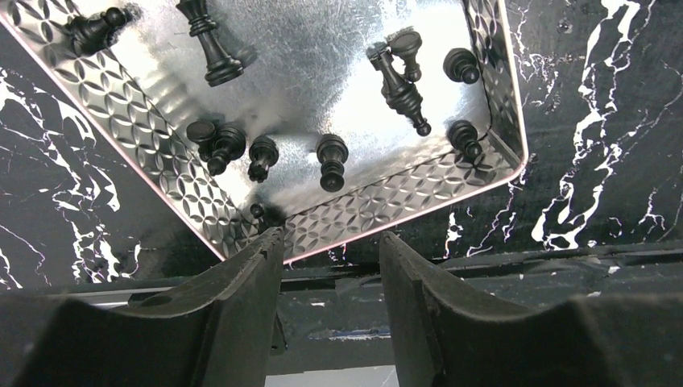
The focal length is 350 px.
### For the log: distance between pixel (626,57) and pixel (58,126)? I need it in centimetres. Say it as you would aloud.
thirty-two centimetres

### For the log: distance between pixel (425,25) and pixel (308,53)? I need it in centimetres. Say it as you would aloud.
six centimetres

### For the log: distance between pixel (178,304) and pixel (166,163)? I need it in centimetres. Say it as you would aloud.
fourteen centimetres

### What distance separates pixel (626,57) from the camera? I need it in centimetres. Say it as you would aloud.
nineteen centimetres

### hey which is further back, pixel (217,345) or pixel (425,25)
pixel (425,25)

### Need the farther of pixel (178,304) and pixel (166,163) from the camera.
pixel (166,163)

